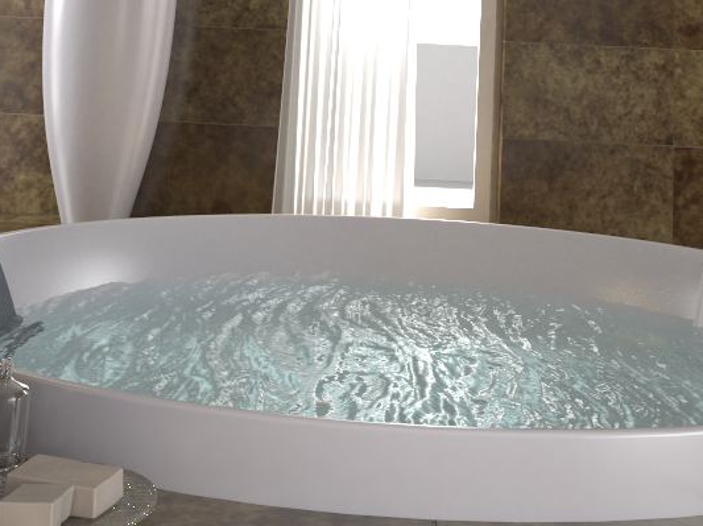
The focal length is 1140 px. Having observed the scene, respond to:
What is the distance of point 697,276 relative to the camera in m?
2.62

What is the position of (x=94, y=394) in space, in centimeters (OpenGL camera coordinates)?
(-28, -13, -135)

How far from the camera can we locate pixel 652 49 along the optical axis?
421 centimetres

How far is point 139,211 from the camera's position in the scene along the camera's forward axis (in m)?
4.34

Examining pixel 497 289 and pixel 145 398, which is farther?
pixel 497 289

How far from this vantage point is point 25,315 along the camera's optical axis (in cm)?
229

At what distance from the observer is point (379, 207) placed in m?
4.28

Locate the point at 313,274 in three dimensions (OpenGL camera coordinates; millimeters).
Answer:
(-91, -23, -2887)

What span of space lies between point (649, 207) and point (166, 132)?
5.91 ft

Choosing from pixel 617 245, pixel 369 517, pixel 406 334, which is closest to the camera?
pixel 369 517

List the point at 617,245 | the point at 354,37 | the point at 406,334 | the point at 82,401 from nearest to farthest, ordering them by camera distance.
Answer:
the point at 82,401
the point at 406,334
the point at 617,245
the point at 354,37

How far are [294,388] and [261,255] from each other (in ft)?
3.30

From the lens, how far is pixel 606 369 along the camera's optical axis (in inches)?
82.4

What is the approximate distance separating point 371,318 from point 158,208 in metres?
2.06

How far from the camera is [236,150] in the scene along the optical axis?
4.30 m

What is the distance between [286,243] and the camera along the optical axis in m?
2.90

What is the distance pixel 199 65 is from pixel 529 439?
3205 mm

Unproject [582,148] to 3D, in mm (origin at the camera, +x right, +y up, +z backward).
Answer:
(854, 407, -4276)

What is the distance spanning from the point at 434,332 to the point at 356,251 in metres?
0.65

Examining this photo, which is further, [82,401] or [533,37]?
[533,37]

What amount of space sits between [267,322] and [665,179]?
237 cm

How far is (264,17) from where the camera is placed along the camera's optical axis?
4223mm

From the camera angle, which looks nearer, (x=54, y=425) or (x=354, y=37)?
(x=54, y=425)
